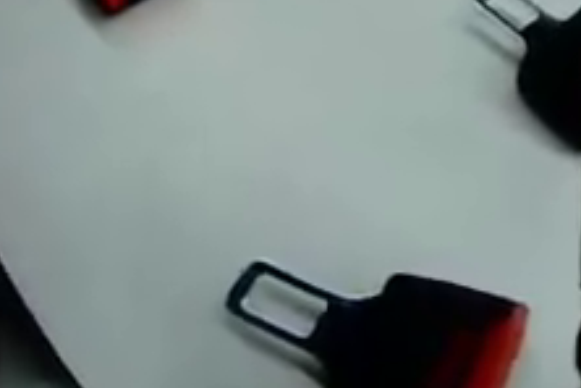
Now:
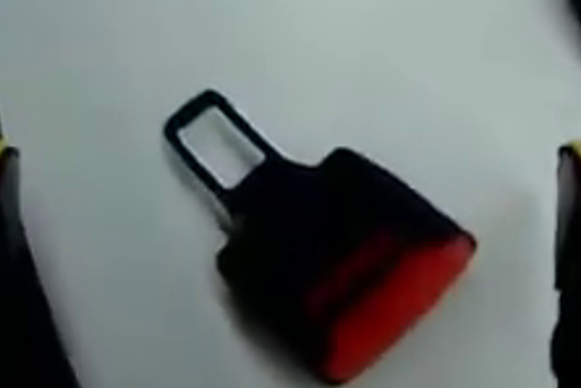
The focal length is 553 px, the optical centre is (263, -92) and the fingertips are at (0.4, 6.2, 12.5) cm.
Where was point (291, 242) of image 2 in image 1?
[388, 358]
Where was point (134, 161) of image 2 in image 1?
[202, 339]
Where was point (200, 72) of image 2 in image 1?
[233, 246]
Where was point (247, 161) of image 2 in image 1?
[310, 311]
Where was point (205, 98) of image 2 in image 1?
[254, 269]
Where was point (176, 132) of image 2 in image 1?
[238, 304]
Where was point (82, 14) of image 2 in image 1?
[93, 214]
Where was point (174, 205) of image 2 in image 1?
[255, 367]
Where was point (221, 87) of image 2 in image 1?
[264, 257]
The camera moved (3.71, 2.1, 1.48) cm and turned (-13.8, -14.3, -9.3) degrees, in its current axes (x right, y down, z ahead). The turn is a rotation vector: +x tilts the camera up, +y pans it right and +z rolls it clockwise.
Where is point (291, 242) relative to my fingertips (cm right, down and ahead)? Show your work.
In image 1: (388, 358)
Lens distortion: large, but it has little effect on this depth
Corrected for the turn = (388, 358) rotated by (13.8, 14.3, 9.3) degrees = (452, 214)
Parallax in x = 452 - 291 = 161 px
Pixels from centre = 452 - 263 = 189 px
Depth = (focal length × move right - pixels from centre × move ahead) / parallax = (553 × 3.71 - 189 × 1.48) / 161 = (2051.63 - 279.72) / 161 = 1771.91 / 161 = 11.0 cm
Right of the camera ≈ 0.6 cm
Down from the camera ≈ 7.6 cm
From the fingertips = (right, down, depth) - fingertips = (0.6, 7.6, 11.0) - (0.4, 6.2, 12.5) = (0.2, 1.4, -1.5) cm
If I closed now, would that point be between the fingertips? maybe
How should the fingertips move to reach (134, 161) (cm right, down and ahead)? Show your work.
In image 1: (202, 339)
Lens distortion: too large to triangulate
Estimated depth ≈ 15.3 cm
Right of the camera ≈ -3.9 cm
Down from the camera ≈ 7.7 cm
From the fingertips = (right, down, depth) - fingertips = (-3.9, 7.7, 15.3) - (0.4, 6.2, 12.5) = (-4.3, 1.5, 2.8) cm
If I closed now, would that point be between the fingertips? no
